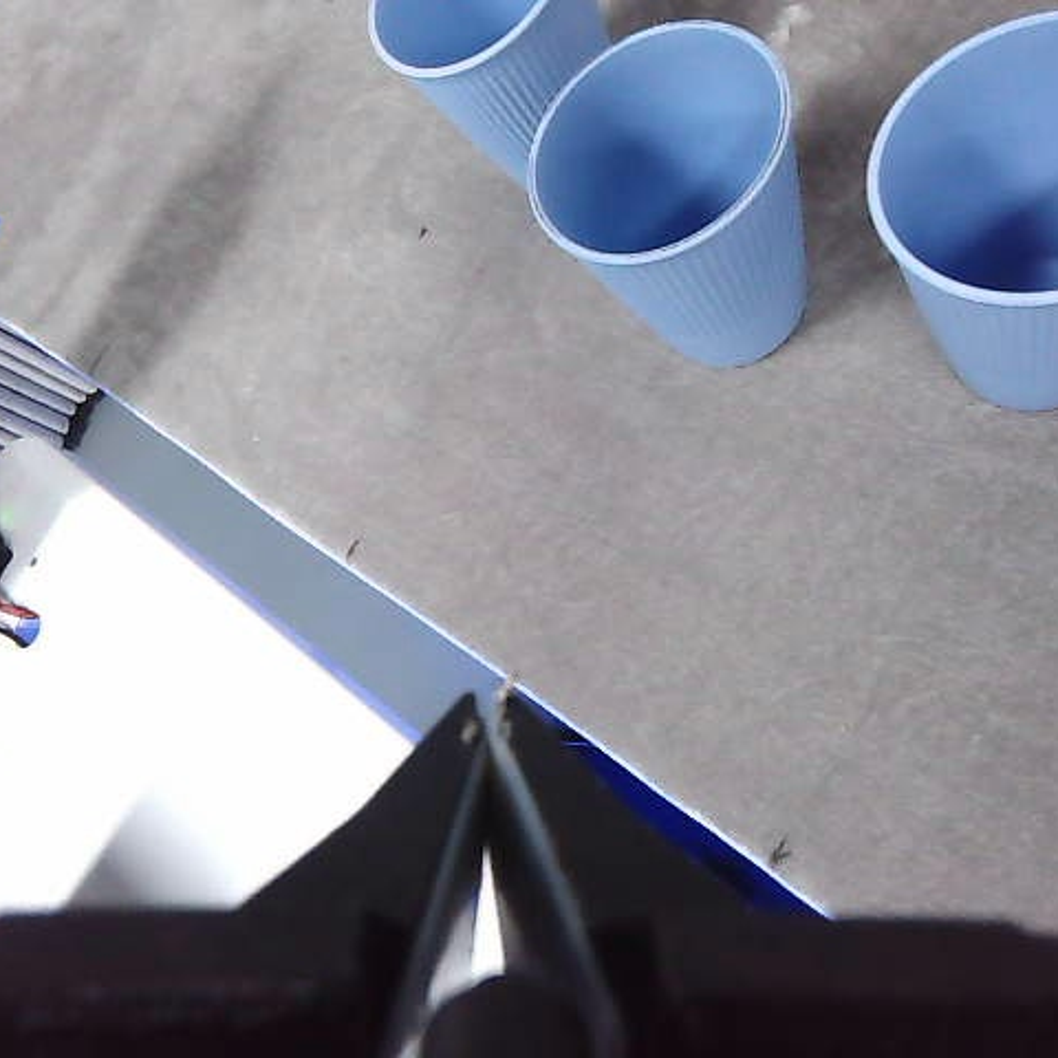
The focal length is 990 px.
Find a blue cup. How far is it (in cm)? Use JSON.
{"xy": [664, 181], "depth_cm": 37.3}
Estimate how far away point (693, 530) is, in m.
0.380
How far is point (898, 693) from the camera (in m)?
0.332
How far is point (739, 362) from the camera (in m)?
0.384
